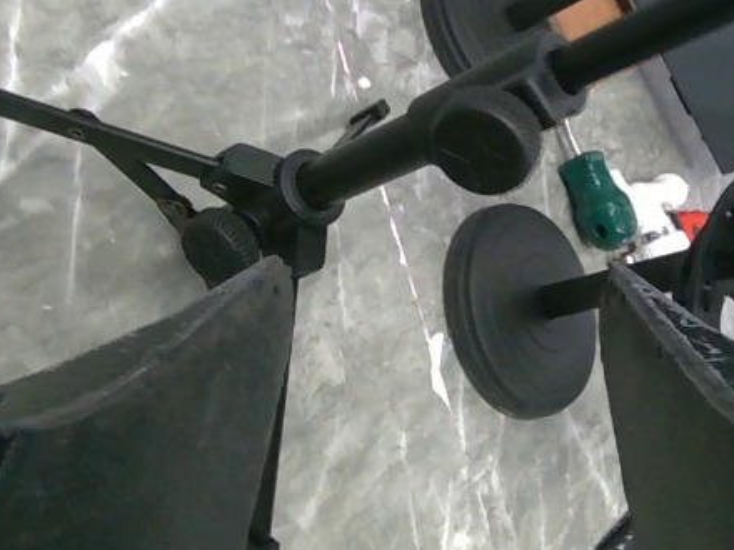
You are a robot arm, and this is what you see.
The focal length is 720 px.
In a selfie-style mirrored version of this photo, is the green screwdriver at pixel (x=603, y=210) on the right side? no
Which way, right or left, should a helper shove the green screwdriver at pixel (x=603, y=210), as seen by the camera, so the gap between it and the gripper shrinks? left
